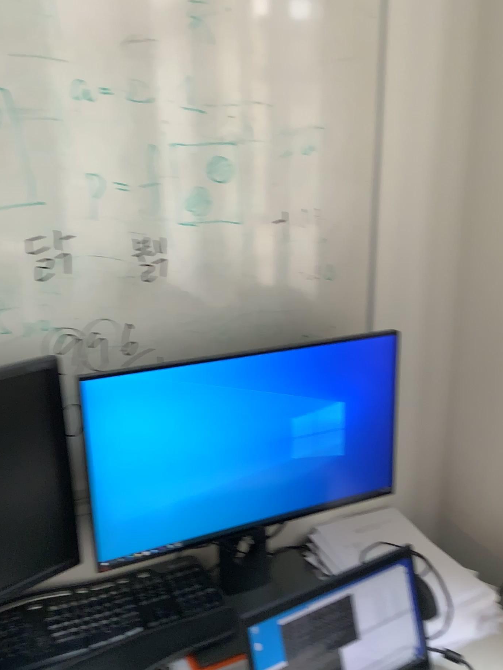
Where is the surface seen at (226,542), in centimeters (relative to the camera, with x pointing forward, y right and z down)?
(121, -5, 43)

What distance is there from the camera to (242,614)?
1.06 m

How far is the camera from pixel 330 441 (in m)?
1.06

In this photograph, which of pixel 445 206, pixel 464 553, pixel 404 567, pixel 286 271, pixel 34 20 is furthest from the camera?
pixel 464 553

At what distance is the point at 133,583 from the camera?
1.10m

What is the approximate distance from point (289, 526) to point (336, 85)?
90 centimetres

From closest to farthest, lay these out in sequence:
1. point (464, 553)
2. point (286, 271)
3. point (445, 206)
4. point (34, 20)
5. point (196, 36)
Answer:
point (34, 20) < point (196, 36) < point (286, 271) < point (445, 206) < point (464, 553)

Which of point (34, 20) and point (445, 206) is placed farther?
point (445, 206)

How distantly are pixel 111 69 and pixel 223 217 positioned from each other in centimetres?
30

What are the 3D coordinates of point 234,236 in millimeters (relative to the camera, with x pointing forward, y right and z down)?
(1056, -31, -180)

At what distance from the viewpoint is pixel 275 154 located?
105 cm

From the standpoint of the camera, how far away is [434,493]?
4.81ft

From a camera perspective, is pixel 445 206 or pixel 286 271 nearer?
pixel 286 271

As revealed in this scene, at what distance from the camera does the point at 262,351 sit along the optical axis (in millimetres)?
1110

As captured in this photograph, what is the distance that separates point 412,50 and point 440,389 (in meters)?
0.74

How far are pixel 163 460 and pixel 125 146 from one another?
51cm

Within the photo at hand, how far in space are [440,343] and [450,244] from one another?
23 centimetres

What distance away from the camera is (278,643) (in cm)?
87

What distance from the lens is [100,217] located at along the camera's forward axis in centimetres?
95

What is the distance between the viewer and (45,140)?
2.92ft

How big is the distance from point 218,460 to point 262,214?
0.45m

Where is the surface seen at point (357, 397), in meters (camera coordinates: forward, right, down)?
(1.06, 0.19, 0.11)

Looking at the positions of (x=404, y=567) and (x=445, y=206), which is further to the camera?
(x=445, y=206)
